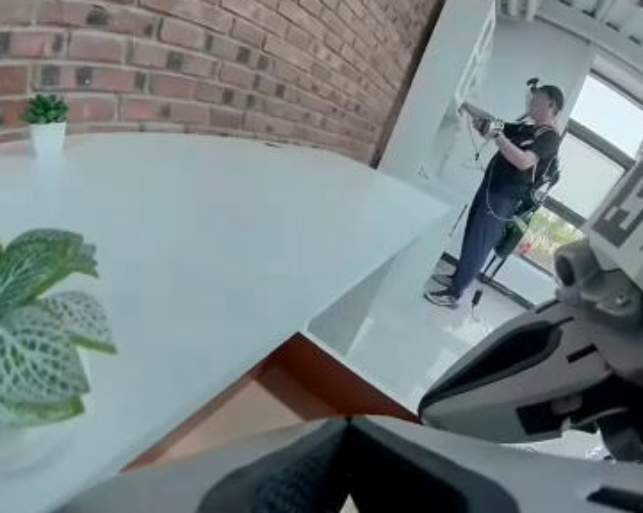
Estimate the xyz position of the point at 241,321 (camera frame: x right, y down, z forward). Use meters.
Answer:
(-0.050, 0.039, 0.159)

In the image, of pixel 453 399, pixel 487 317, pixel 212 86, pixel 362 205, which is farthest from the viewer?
pixel 487 317

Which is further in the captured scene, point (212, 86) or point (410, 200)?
point (410, 200)

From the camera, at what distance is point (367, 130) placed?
1476 mm

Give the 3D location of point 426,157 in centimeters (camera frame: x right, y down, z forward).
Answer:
(65.1, -63.6, 159.3)

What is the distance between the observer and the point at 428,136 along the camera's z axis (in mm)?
1486

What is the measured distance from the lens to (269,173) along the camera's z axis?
52.2 centimetres

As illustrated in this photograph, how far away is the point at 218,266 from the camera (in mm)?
204

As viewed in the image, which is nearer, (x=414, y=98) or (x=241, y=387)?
(x=241, y=387)

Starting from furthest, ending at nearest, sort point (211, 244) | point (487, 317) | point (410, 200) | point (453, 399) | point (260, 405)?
point (487, 317) → point (410, 200) → point (260, 405) → point (211, 244) → point (453, 399)

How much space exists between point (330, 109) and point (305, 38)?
348 mm

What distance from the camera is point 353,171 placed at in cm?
89.7

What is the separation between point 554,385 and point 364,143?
1611mm

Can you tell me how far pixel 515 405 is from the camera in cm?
9.0

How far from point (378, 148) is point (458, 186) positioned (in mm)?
1291

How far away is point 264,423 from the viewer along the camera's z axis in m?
0.336

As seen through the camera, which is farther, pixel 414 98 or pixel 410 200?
pixel 414 98

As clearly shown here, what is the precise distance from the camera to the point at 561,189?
2300 millimetres

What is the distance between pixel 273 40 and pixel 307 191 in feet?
1.888

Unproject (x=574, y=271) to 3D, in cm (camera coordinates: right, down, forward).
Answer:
(13.3, 0.5, 10.8)

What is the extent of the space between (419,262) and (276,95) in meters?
1.341

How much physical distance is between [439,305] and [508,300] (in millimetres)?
1296

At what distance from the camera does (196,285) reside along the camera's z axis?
175mm
